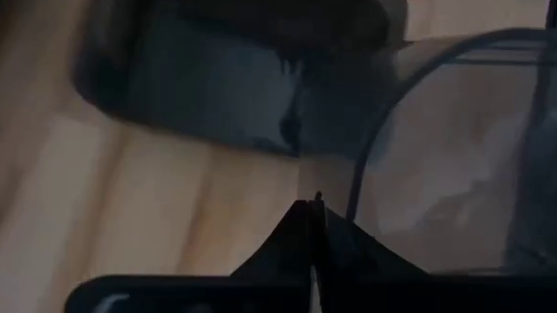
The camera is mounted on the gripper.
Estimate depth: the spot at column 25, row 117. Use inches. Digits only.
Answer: 9.5
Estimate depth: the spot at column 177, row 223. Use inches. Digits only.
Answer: 10.2
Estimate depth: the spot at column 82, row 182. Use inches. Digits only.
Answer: 9.7
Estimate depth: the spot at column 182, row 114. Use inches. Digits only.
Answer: 10.5
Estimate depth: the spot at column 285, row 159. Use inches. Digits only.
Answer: 11.1
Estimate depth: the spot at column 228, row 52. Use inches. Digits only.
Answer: 11.0
